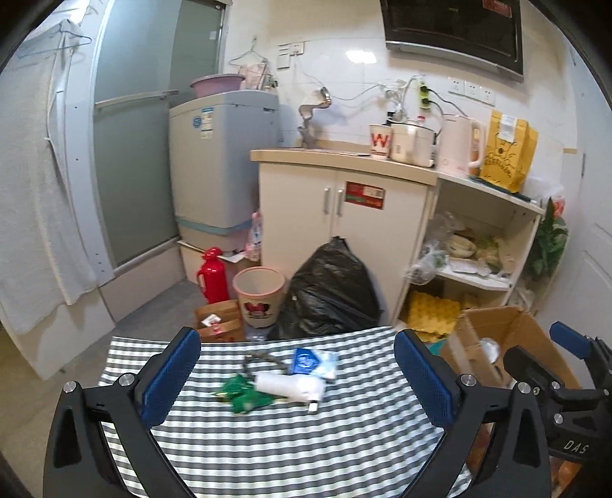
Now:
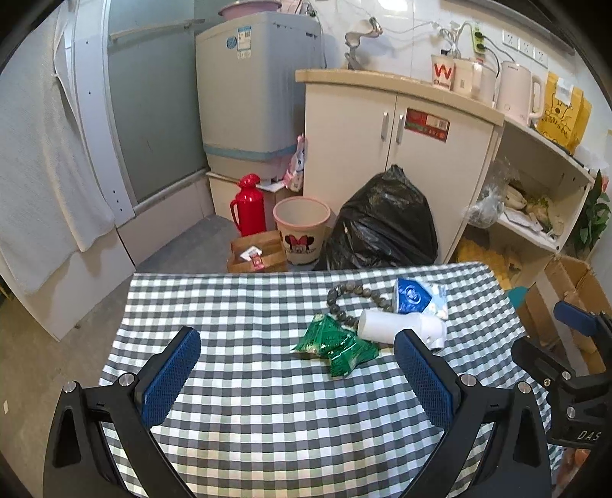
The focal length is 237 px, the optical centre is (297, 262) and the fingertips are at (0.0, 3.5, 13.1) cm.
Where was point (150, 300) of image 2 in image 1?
[125, 356]
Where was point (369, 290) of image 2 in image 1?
[274, 356]
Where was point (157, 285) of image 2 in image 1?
[130, 346]
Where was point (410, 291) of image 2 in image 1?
[304, 357]
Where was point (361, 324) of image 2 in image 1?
[256, 382]
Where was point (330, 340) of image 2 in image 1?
[232, 390]
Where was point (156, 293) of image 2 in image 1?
[129, 351]
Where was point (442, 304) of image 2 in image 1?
[331, 367]
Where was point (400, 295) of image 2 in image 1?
[295, 360]
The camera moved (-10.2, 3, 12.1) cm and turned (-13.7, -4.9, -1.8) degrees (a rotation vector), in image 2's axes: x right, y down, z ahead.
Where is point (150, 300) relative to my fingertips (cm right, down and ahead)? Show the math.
Same point in image 1: (125, 356)
Lens distortion: too large to triangulate
Depth by eye ≈ 26.4 cm
Right of the camera ≈ -19.2 cm
Down from the camera ≈ 5.0 cm
Offset = (right, down, depth) - fingertips = (-19.2, 5.0, 26.4) - (0.0, 3.5, 13.1) = (-19.2, 1.5, 13.3) cm
Is that point where the fingertips would close? no
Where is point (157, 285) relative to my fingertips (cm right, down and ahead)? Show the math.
Same point in image 1: (130, 346)
Lens distortion: too large to triangulate
Depth by eye ≈ 27.8 cm
Right of the camera ≈ -18.7 cm
Down from the camera ≈ 3.0 cm
Offset = (right, down, depth) - fingertips = (-18.7, 3.0, 27.8) - (0.0, 3.5, 13.1) = (-18.7, -0.5, 14.7) cm
Is that point where the fingertips would close? no
